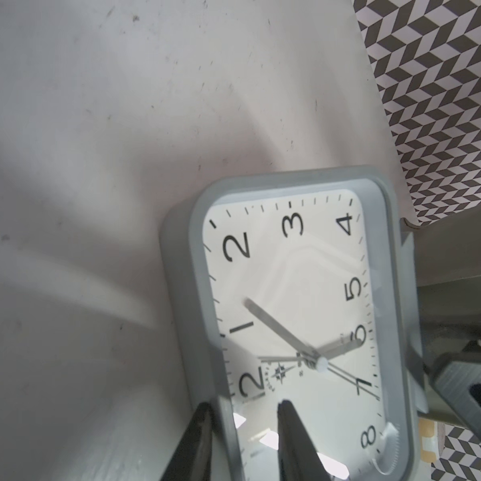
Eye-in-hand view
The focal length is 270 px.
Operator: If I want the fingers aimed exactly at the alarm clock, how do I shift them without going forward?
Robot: 2.6 centimeters right, 3.4 centimeters up
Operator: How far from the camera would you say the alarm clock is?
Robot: 12.1 centimeters
